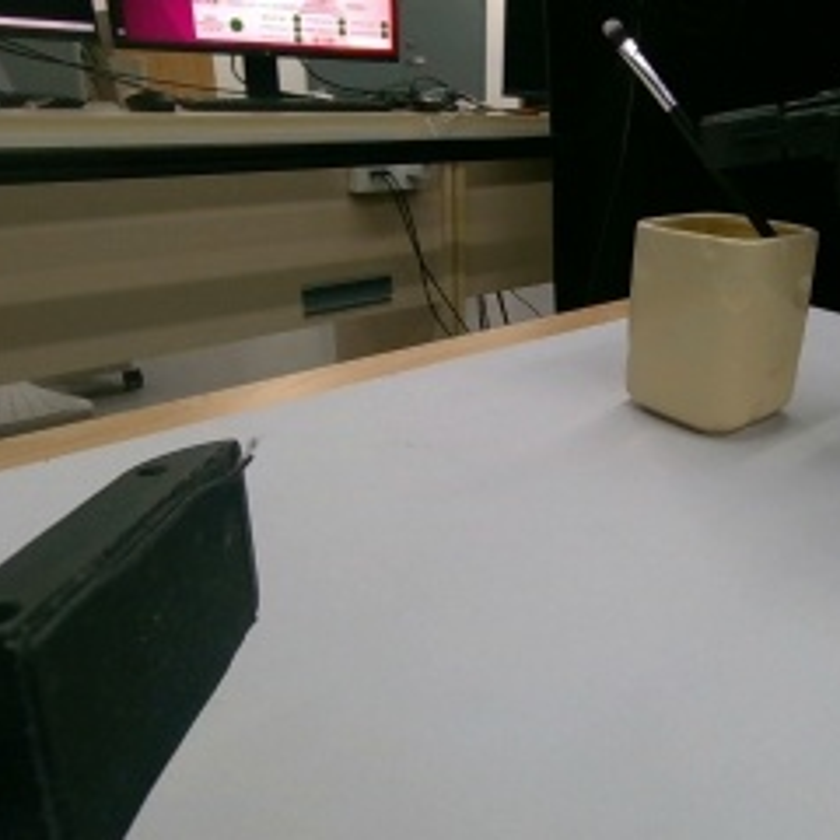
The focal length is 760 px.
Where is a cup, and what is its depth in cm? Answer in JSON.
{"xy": [722, 281], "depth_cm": 39.3}
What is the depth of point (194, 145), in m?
1.035
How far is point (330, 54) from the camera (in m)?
1.711
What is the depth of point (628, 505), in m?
0.355
